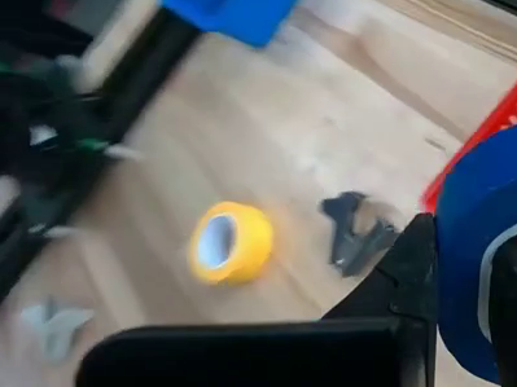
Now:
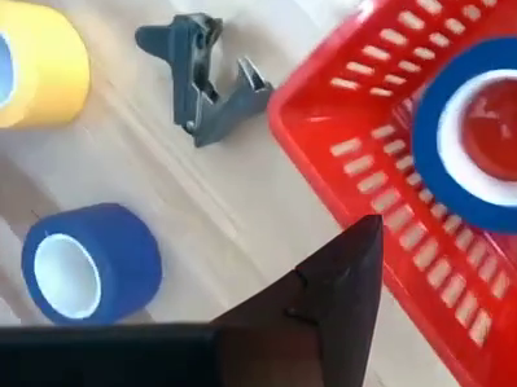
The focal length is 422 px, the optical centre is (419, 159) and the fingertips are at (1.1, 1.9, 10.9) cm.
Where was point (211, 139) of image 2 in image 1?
[355, 268]
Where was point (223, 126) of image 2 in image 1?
[364, 258]
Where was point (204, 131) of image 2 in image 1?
[349, 263]
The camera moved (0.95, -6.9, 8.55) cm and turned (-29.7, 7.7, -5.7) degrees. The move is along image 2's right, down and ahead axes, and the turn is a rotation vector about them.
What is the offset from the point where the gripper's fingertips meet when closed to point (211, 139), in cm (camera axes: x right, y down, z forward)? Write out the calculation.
In image 1: (355, 268)
Lens distortion: small
With the camera's turn undone = (355, 268) rotated by (29.7, -7.7, 5.7) degrees = (294, 34)
Disparity in y = 34 - 139 = -105 px
Pixels from centre = 34 - 159 = -125 px
Depth = (focal length * move down - pixels from centre * move ahead) / disparity = (422 * (-6.9) - (-125) * 8.55) / (-105) = (-2911.8 - (-1068.75)) / (-105) = -1843.05 / (-105) = 17.6 cm
Right of the camera = (x - centre x) * depth / focal length = (211 - 419) * 17.6 / 422 = -8.7 cm
Down from the camera = (y - centre y) * depth / focal length = (139 - 159) * 17.6 / 422 = -0.8 cm
Offset = (right, down, depth) - fingertips = (-8.7, -0.8, 17.6) - (1.1, 1.9, 10.9) = (-9.8, -2.7, 6.7) cm
Would the fingertips close on that exact spot? no
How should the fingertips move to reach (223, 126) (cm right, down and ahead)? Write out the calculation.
In image 1: (364, 258)
Lens distortion: small
With the camera's turn undone = (364, 258) rotated by (29.7, -7.7, 5.7) degrees = (303, 24)
Disparity in y = 24 - 126 = -102 px
Pixels from centre = 24 - 159 = -135 px
Depth = (focal length * move down - pixels from centre * move ahead) / disparity = (422 * (-6.9) - (-135) * 8.55) / (-102) = (-2911.8 - (-1154.25)) / (-102) = -1757.55 / (-102) = 17.2 cm
Right of the camera = (x - centre x) * depth / focal length = (223 - 419) * 17.2 / 422 = -8.0 cm
Down from the camera = (y - centre y) * depth / focal length = (126 - 159) * 17.2 / 422 = -1.3 cm
Offset = (right, down, depth) - fingertips = (-8.0, -1.3, 17.2) - (1.1, 1.9, 10.9) = (-9.1, -3.2, 6.3) cm
Would the fingertips close on that exact spot? no
